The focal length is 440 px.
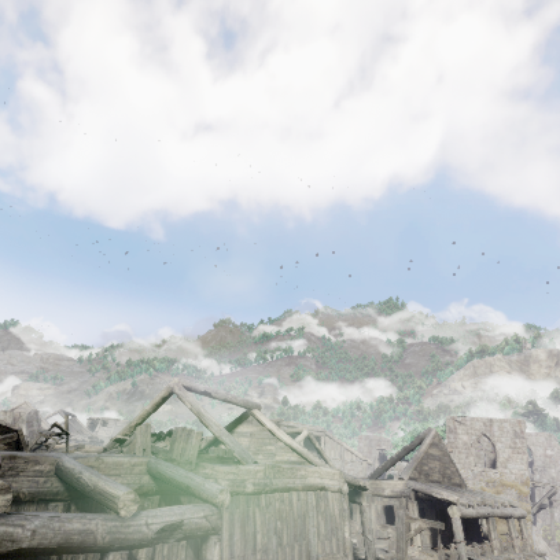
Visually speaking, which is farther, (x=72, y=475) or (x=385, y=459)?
(x=385, y=459)

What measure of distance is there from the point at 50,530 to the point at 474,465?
133ft

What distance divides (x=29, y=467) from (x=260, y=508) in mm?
7367

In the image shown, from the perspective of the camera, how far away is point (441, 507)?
23782mm

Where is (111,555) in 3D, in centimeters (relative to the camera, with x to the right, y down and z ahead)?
(-271, 447, 633)

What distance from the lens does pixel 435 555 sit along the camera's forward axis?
19863mm

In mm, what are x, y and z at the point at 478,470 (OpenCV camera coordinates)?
(16646, 16675, 38227)

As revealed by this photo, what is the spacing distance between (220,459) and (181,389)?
16.9 feet

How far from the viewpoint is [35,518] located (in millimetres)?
5579

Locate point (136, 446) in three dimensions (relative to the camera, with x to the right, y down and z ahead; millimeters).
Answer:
(-4117, 4842, 11638)

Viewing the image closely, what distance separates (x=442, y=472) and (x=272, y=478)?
1653 cm

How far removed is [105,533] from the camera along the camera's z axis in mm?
6223

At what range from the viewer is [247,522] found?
12.0m

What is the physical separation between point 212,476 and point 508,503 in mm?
25229

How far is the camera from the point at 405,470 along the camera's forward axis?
2288 cm

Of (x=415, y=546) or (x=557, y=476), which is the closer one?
(x=415, y=546)

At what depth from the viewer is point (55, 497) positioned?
25.4ft

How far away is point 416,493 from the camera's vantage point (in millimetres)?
22143

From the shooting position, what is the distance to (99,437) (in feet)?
217

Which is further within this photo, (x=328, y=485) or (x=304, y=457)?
(x=304, y=457)

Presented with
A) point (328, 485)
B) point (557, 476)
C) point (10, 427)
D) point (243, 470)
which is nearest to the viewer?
point (10, 427)

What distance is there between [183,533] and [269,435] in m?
12.1

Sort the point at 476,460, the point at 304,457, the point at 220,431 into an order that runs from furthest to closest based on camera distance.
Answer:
the point at 476,460 > the point at 304,457 > the point at 220,431
